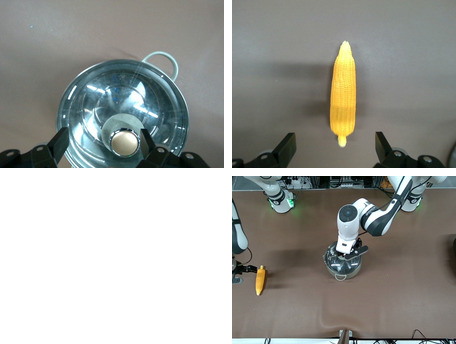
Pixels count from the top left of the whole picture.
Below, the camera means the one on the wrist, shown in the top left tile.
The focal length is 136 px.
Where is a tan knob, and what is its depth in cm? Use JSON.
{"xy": [124, 142], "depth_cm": 18.8}
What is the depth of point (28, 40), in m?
0.361
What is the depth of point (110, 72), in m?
0.248
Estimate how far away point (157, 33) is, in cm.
35.7
